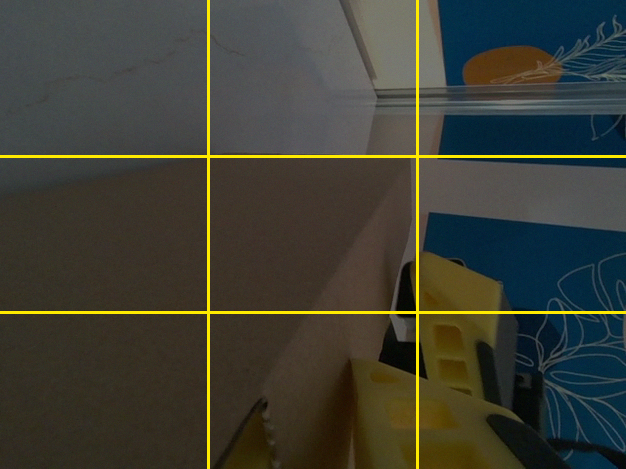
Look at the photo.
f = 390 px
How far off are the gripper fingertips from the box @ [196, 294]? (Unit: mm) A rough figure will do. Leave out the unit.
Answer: 36
